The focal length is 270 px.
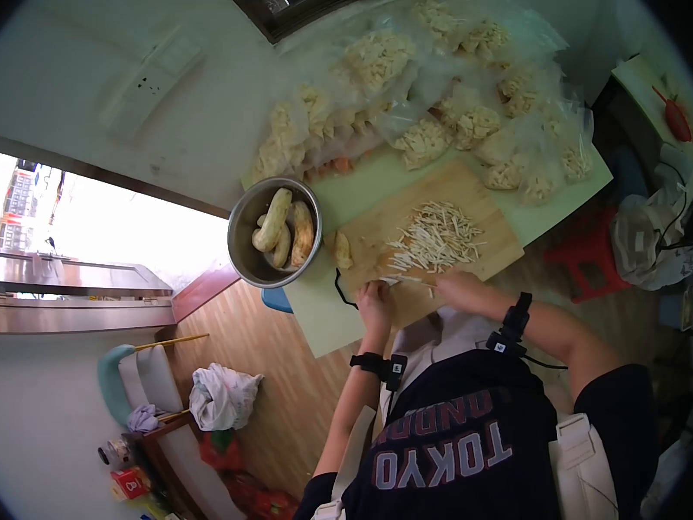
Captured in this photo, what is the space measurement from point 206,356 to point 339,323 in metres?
1.44

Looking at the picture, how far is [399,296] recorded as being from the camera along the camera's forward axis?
579 mm

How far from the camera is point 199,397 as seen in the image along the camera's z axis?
4.096 ft

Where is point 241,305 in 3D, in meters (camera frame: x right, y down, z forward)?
(-0.638, 0.277, 1.527)

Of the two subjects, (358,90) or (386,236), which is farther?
(386,236)

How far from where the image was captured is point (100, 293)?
150.4cm

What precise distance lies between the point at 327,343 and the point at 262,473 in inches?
62.94

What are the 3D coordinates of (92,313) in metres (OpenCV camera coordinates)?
(-1.949, 0.404, 1.316)

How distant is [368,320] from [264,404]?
1.31 meters

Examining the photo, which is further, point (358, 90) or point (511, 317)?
point (358, 90)

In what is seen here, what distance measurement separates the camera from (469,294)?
40.5 centimetres

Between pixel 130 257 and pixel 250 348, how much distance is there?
5.422 ft

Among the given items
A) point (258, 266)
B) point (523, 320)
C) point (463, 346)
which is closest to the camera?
point (523, 320)

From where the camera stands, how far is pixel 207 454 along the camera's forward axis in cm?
139.4

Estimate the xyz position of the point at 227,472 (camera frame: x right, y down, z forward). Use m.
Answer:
(-0.887, 1.627, 1.403)

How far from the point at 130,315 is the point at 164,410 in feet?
2.58

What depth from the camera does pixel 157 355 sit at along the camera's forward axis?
1.24 meters

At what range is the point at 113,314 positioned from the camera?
1434mm

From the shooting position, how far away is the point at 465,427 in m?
0.21

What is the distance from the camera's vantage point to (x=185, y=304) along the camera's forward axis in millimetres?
1697

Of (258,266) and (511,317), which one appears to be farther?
(258,266)

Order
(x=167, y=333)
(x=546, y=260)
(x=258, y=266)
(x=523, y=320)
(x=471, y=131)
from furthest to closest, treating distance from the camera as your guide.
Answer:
1. (x=167, y=333)
2. (x=546, y=260)
3. (x=258, y=266)
4. (x=471, y=131)
5. (x=523, y=320)

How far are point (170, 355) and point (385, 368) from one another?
203.3cm
